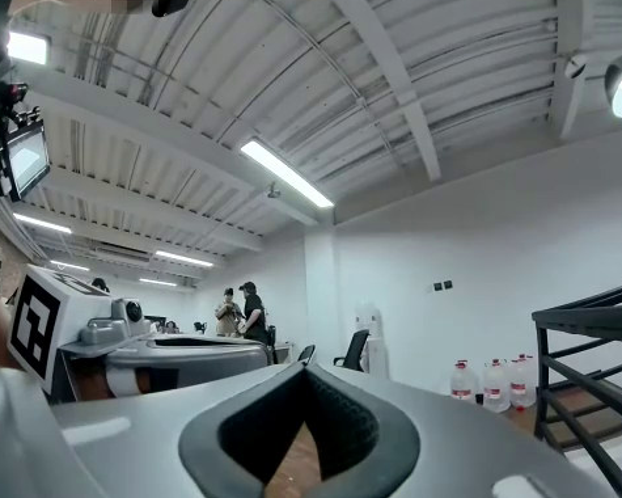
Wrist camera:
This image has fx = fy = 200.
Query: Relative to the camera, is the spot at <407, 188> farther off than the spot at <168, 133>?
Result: yes
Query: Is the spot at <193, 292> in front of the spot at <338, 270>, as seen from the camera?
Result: no
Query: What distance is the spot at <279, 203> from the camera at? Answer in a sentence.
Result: Relative to the camera, the spot at <279, 203> sits at a depth of 7.5 ft.
